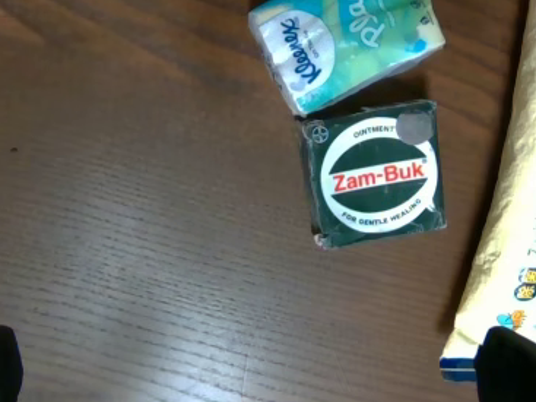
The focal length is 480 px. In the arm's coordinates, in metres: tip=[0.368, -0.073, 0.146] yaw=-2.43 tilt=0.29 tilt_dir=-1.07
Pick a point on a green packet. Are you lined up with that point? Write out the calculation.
Green packet: at (346, 28)
Spot straight below the gripper: (224, 200)
Gap right in the picture ≈ 0.051 m
Gap up in the picture ≈ 0.082 m
Picture right, in the arm's axes = (cos(yaw), sin(yaw)) = (cos(-2.43), sin(-2.43)) = (-0.757, -0.653)
Picture up, in the arm's axes = (-sin(yaw), cos(yaw)) = (0.653, -0.757)
Move = gap right * picture right + gap up * picture up = 0.051 * (-0.757, -0.653) + 0.082 * (0.653, -0.757) = (0.015, -0.095) m
Goal = tip + move = (0.368, -0.073) + (0.015, -0.095) = (0.383, -0.168) m
Distance to move = sqrt(0.015^2 + (-0.095)^2) = 0.096 m
Lined up (within 0.02 m)? 0.096 >= 0.02, so no
